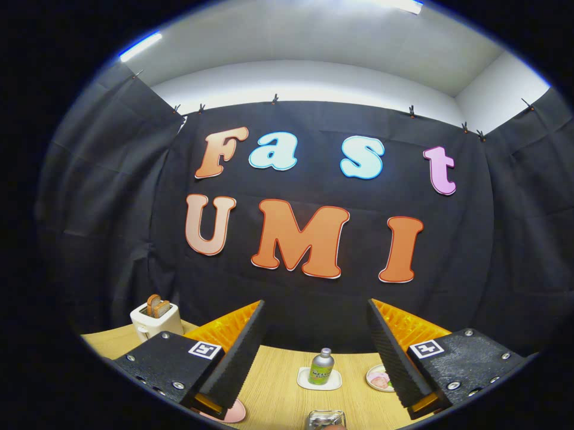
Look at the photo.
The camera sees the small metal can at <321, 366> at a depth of 0.344 metres.
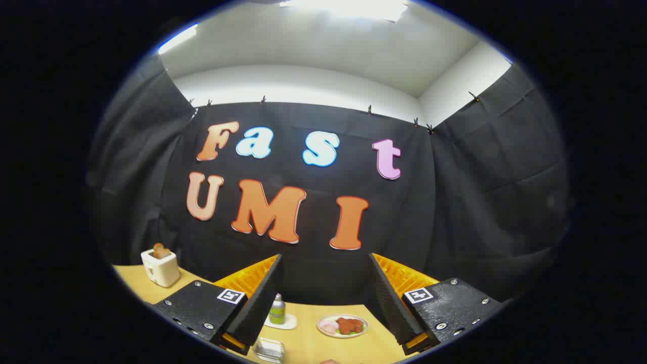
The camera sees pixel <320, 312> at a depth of 0.556 metres.
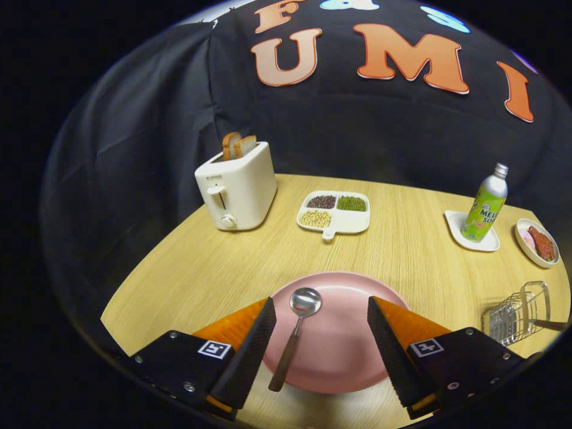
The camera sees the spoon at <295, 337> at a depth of 0.206 metres.
